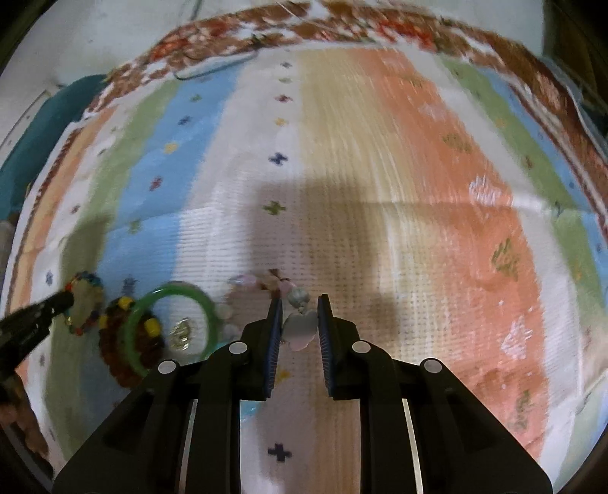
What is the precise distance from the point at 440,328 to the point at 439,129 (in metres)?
0.214

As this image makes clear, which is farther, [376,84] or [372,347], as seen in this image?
[376,84]

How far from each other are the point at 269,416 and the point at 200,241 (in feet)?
0.444

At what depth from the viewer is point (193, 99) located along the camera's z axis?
28.1 centimetres

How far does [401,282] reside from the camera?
5.61 inches

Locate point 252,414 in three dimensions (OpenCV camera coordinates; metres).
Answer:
(-0.032, 0.103, 0.116)

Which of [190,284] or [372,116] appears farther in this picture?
[372,116]

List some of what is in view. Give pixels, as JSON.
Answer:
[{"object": "multicoloured bracelet", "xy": [86, 278]}, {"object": "brown bracelet", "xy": [114, 342]}, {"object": "thin dark cord", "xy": [213, 70]}, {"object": "green bangle", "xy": [205, 304]}]

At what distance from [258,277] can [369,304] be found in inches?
2.91

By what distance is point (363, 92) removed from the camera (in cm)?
24.2

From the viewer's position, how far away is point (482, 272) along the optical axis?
13.8cm

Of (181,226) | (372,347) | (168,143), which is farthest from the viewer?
(168,143)

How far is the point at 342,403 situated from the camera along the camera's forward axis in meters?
0.115

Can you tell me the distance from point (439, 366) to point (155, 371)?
0.316ft

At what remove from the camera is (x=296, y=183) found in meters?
0.182

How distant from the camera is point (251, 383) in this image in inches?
2.56

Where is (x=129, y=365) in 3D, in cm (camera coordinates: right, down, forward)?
(-14.0, 9.4, 13.1)

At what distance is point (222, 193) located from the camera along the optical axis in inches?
7.36
